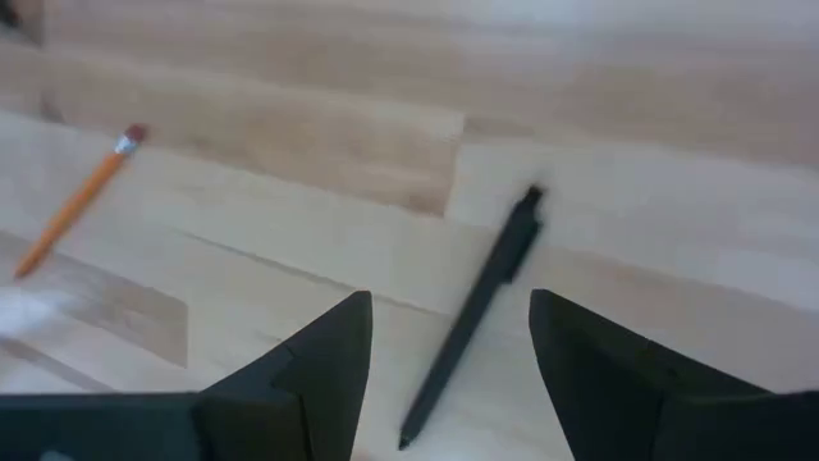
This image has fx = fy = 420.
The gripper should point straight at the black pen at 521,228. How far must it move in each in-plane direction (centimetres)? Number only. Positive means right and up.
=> (3.2, 0.0)
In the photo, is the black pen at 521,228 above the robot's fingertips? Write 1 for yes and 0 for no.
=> 1
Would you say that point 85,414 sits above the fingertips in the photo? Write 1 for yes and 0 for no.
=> 0
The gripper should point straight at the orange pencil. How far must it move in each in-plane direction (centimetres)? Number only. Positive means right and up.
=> (-16.8, 2.4)
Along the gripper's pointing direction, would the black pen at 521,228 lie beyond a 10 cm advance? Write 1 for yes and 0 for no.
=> 0
